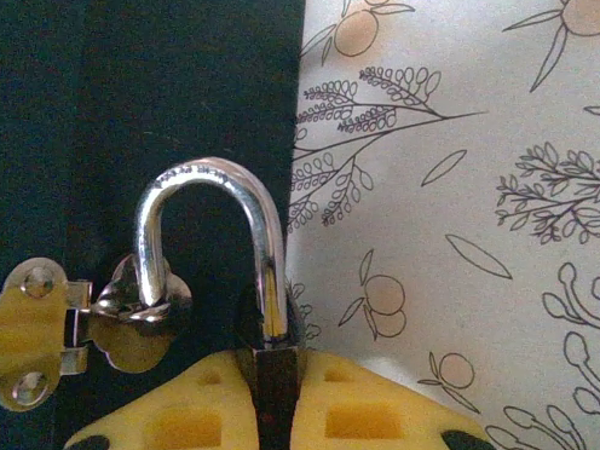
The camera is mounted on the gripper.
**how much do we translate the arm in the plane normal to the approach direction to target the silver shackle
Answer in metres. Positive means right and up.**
-0.010, 0.042

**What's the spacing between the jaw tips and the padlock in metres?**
0.013

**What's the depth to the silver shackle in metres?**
0.082

